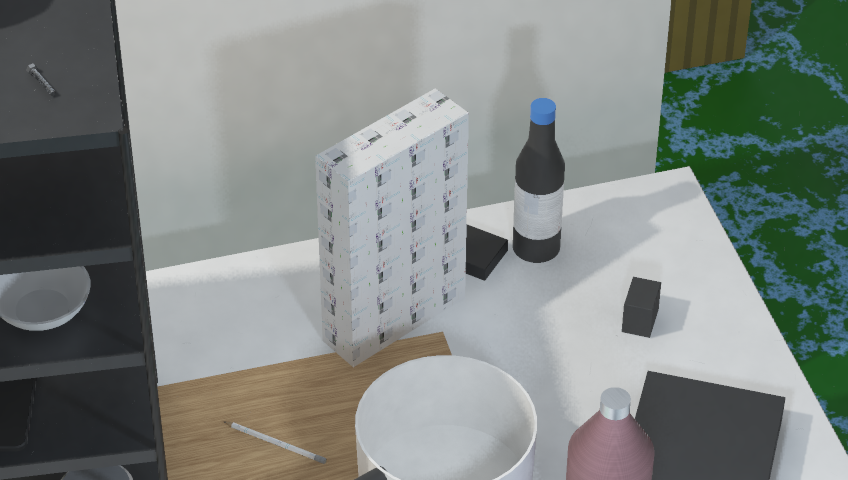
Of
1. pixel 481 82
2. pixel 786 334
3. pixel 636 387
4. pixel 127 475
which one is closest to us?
pixel 127 475

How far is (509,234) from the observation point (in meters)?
2.936

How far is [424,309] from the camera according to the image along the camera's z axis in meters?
2.806

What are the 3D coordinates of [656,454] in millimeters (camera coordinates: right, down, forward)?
(261, 241, 2618)

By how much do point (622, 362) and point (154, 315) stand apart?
1.869 feet

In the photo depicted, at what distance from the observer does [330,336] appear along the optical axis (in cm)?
277.7

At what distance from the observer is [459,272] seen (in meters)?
2.814

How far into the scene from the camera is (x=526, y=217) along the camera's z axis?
2.851m

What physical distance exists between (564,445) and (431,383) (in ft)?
0.567

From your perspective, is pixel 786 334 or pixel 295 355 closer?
pixel 295 355

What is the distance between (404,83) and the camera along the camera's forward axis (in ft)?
9.777

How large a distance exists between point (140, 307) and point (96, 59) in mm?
254

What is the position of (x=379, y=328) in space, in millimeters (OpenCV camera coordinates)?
(-53, 105, 2762)

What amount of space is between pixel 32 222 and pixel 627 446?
63.0 centimetres

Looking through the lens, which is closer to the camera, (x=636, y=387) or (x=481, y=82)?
(x=636, y=387)

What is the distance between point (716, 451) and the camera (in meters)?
2.622

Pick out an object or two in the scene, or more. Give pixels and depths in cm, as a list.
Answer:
- block (641, 307): 277.5 cm
- bolt (38, 76): 219.3 cm

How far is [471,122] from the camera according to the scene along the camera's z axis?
3058 mm
